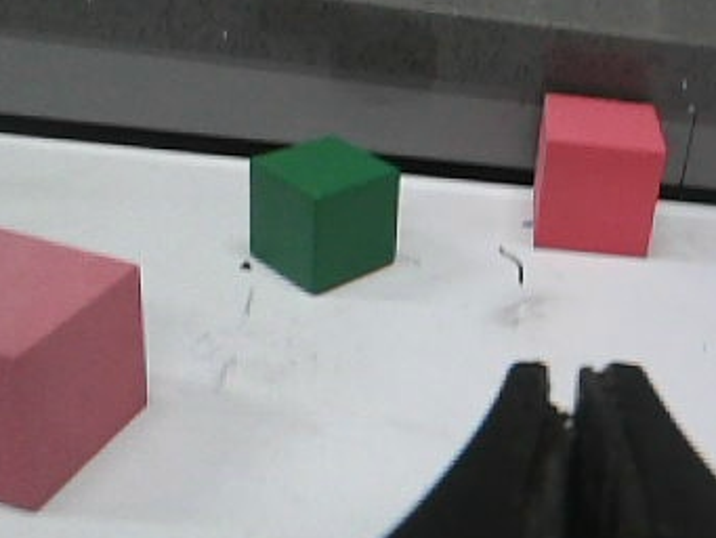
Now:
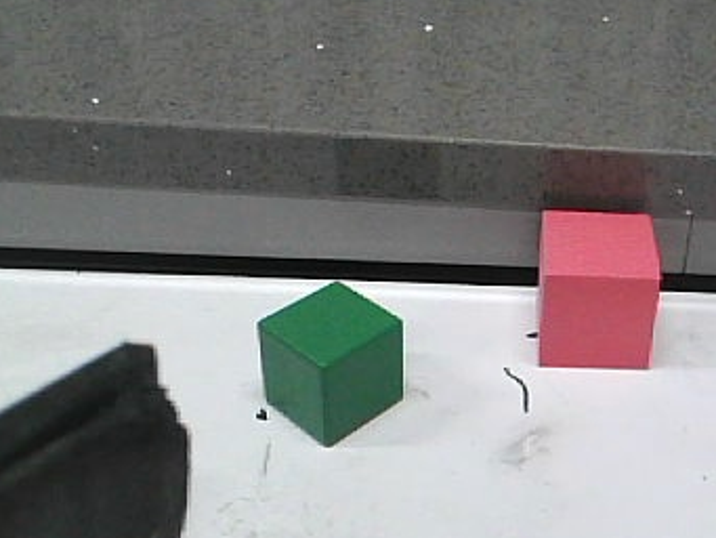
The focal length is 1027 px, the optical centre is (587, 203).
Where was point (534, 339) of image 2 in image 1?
[530, 225]
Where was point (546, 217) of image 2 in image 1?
[549, 99]
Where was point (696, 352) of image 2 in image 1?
[694, 249]
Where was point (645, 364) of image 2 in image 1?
[643, 251]
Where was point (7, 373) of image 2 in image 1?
out of view
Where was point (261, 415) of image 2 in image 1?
[245, 266]
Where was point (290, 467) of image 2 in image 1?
[274, 310]
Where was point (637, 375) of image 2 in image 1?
[634, 262]
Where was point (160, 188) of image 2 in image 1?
[151, 50]
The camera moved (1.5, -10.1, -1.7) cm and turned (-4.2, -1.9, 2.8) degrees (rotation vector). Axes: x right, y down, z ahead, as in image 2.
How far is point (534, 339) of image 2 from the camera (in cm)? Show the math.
In image 1: (530, 225)
Lens distortion: small
Corrected for the turn = (530, 225) rotated by (4.2, 1.9, -2.8) degrees = (563, 152)
Disparity in y = 152 − 339 = -187 px
Pixels from centre = 152 − 203 = -51 px
Depth = (focal length × move down − pixels from centre × move ahead) ÷ disparity = (1027 × (-10.1) − (-51) × (-1.7)) ÷ (-187) = (-10372.7 − 86.7) ÷ (-187) = -10459.4 ÷ (-187) = 55.9 cm
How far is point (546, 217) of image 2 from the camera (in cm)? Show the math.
In image 1: (549, 99)
Lens distortion: small
Corrected for the turn = (549, 99) rotated by (4.2, 1.9, -2.8) degrees = (576, 24)
Disparity in y = 24 − 217 = -193 px
Pixels from centre = 24 − 203 = -179 px
Depth = (focal length × move down − pixels from centre × move ahead) ÷ disparity = (1027 × (-10.1) − (-179) × (-1.7)) ÷ (-193) = (-10372.7 − 304.3) ÷ (-193) = -10677 ÷ (-193) = 55.3 cm
